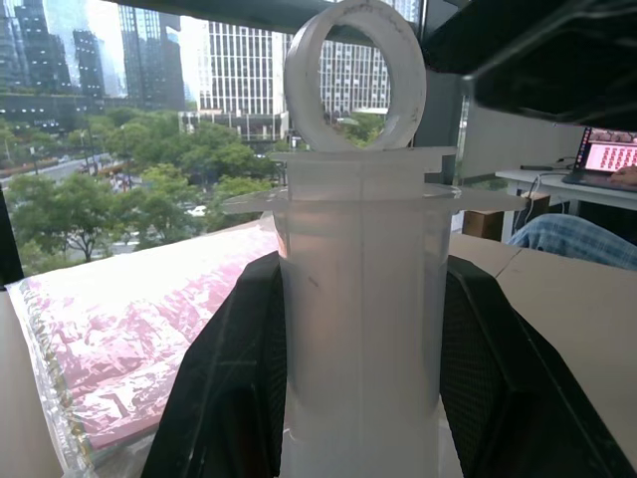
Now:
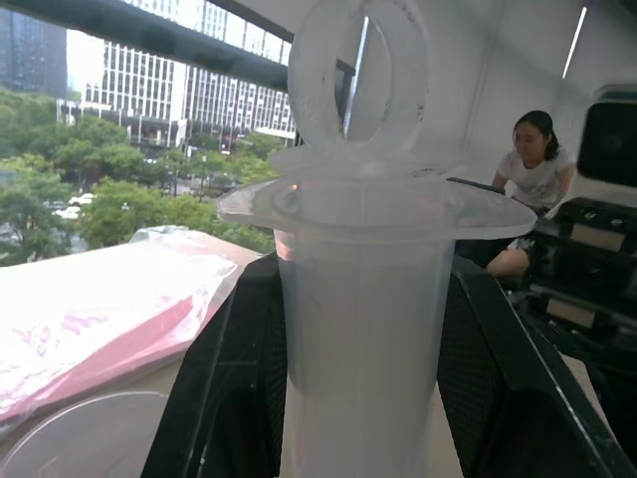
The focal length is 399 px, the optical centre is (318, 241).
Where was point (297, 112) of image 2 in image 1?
moved
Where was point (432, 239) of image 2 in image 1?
moved
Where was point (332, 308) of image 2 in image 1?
moved
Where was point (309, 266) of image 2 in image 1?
moved
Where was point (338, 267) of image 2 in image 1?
moved
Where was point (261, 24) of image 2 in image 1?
out of view
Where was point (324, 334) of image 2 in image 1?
moved
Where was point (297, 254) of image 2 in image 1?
moved
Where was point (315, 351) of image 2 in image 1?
moved
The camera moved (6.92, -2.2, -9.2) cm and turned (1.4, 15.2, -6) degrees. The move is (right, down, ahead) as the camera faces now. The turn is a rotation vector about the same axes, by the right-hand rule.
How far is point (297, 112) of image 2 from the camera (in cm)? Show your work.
In image 1: it moved, so can't triangulate
Depth by eye ~ 7.6 cm
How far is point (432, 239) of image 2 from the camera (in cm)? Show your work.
In image 1: it moved, so can't triangulate
Depth by eye ~ 7.0 cm
